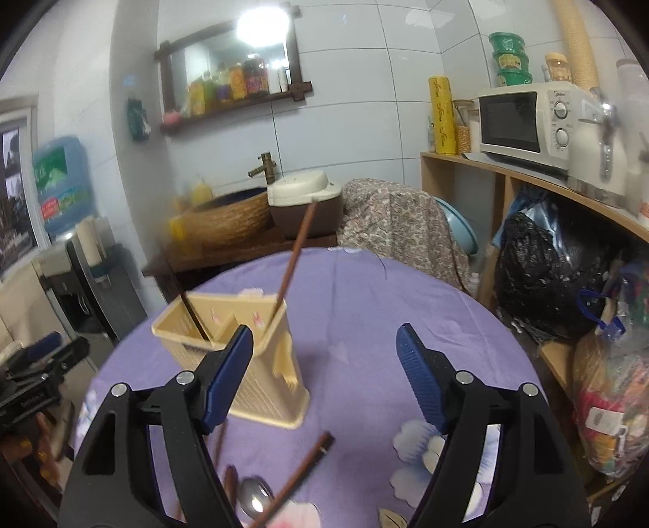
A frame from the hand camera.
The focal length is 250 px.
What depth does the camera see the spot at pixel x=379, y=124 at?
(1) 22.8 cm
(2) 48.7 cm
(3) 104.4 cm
3
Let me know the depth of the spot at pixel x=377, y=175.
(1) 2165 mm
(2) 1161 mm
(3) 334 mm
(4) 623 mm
2
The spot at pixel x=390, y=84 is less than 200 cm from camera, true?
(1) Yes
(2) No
1
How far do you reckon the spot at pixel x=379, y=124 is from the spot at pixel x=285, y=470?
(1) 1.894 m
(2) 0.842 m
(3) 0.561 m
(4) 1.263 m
4
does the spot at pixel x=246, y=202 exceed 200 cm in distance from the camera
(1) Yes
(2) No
2
